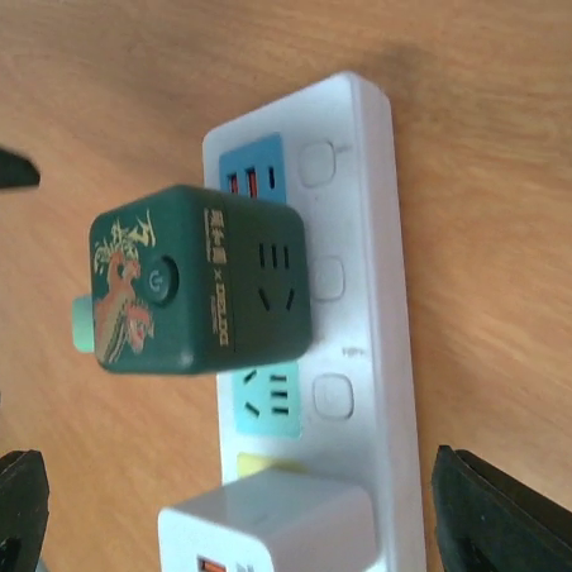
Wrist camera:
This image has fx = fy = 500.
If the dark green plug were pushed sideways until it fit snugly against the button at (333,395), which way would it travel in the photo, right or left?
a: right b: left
a: right

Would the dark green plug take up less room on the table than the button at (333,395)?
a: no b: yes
a: no

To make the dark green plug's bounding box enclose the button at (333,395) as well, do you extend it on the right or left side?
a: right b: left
a: right

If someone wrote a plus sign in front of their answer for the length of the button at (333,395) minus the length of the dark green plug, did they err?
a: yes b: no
a: yes

